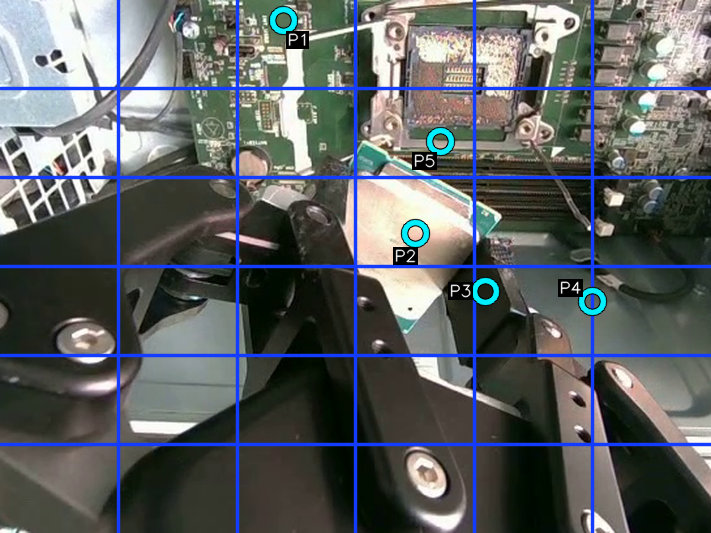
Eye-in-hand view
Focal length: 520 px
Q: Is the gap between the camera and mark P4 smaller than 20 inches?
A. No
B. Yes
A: B
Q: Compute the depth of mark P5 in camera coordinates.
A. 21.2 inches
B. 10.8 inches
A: B
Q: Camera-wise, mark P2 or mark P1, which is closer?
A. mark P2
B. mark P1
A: A
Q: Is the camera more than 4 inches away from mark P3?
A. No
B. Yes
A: B
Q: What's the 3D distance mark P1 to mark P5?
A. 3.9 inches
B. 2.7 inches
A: A
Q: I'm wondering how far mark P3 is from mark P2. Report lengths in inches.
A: 1.0 inches
